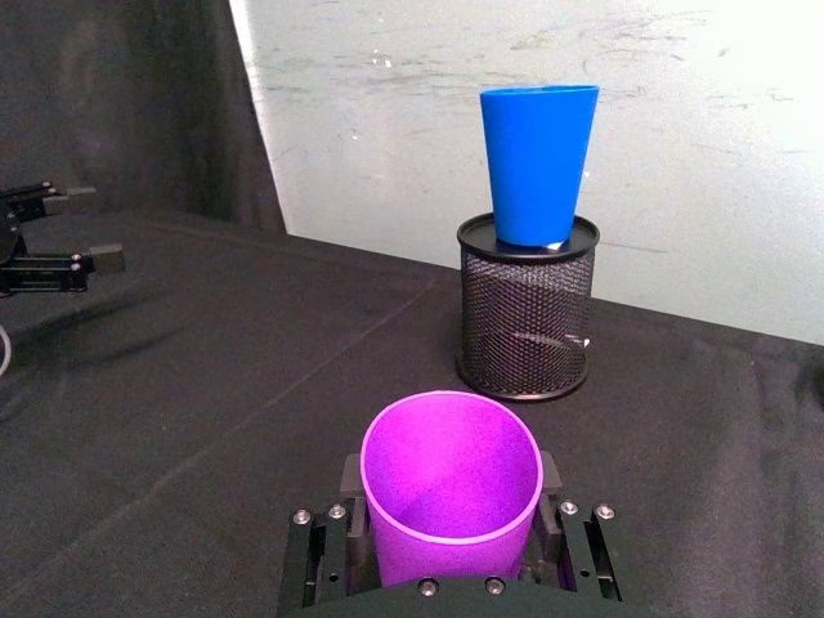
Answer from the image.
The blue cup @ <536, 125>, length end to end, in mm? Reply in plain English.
close to 84mm
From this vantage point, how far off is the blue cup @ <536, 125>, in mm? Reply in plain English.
Depth: 252mm.
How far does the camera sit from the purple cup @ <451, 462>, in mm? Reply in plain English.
Maybe 171mm.
